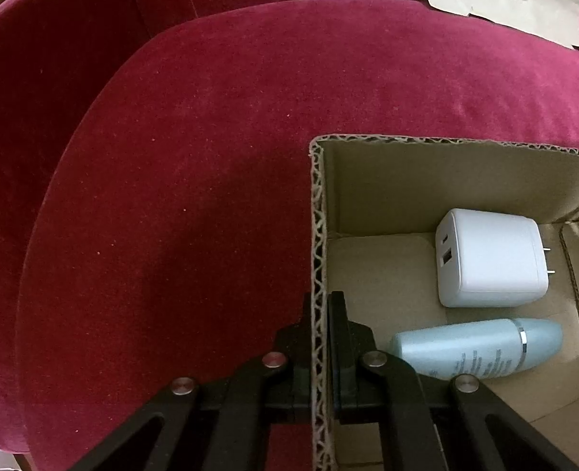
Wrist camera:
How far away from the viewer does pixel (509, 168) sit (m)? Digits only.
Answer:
0.090
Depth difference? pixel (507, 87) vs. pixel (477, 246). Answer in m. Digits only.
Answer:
0.075
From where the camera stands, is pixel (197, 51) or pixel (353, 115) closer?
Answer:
pixel (353, 115)
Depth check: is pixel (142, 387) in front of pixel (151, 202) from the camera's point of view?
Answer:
Yes
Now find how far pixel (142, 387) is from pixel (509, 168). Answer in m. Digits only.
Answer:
0.201
